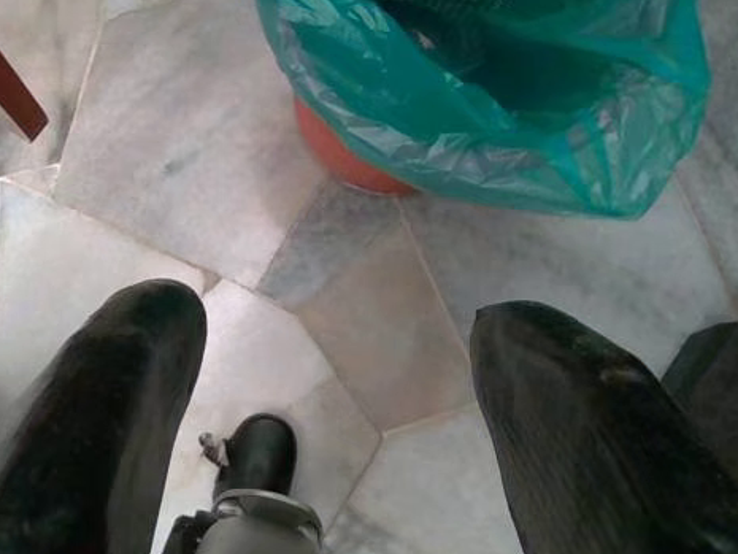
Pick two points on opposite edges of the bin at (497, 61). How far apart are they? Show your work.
Actual size ~ 26.1 cm
Edge pixels: (276, 61), (707, 61)
Size in pixels = 707 - 276 = 431 px
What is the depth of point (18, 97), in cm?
35.4
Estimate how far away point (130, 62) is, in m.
0.67
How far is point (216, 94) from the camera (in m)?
0.67
